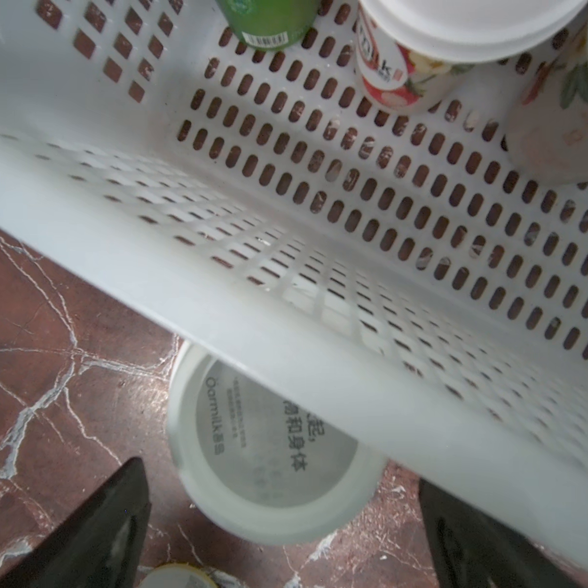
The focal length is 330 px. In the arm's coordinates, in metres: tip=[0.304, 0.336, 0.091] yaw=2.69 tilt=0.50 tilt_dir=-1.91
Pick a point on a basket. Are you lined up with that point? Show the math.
Basket: pixel (277, 326)
Spot straight below the gripper: (285, 460)
Error right in the picture ≈ 0.001 m
Error up in the picture ≈ 0.042 m
Picture right, in the arm's axes = (cos(yaw), sin(yaw)) = (cos(2.69), sin(2.69)) = (-0.900, 0.436)
Picture up, in the arm's axes = (-sin(yaw), cos(yaw)) = (-0.436, -0.900)
Move = error right × picture right + error up × picture up = 0.001 × (-0.900, 0.436) + 0.042 × (-0.436, -0.900) = (-0.019, -0.037) m
New position = tip + move = (0.304, 0.336) + (-0.019, -0.037) = (0.285, 0.299) m
Length of the move = √((-0.019)² + (-0.037)²) = 0.042 m
Lined up (within 0.02 m)? 0.042 ≥ 0.02, so no
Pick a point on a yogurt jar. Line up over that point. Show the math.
Yogurt jar: pixel (256, 442)
Spot straight below the gripper: (285, 460)
Error right in the picture ≈ -0.009 m
Error up in the picture ≈ 0.005 m
Picture right, in the arm's axes = (cos(yaw), sin(yaw)) = (cos(2.69), sin(2.69)) = (-0.900, 0.436)
Picture up, in the arm's axes = (-sin(yaw), cos(yaw)) = (-0.436, -0.900)
Move = error right × picture right + error up × picture up = -0.009 × (-0.900, 0.436) + 0.005 × (-0.436, -0.900) = (0.006, -0.008) m
New position = tip + move = (0.304, 0.336) + (0.006, -0.008) = (0.310, 0.328) m
Length of the move = √(0.006² + (-0.008)²) = 0.010 m
Already lined up (within 0.02 m)? 0.010 < 0.02, so yes
